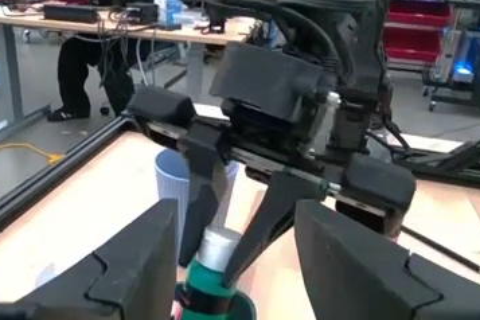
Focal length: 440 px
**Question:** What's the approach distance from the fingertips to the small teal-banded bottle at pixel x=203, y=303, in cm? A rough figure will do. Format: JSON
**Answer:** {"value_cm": 11}

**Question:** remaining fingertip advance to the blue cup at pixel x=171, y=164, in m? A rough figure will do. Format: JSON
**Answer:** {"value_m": 0.30}

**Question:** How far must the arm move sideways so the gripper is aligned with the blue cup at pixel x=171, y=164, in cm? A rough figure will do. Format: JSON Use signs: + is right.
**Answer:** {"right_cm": -4}

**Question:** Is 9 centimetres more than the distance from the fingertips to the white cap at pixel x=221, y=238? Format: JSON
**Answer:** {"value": false}

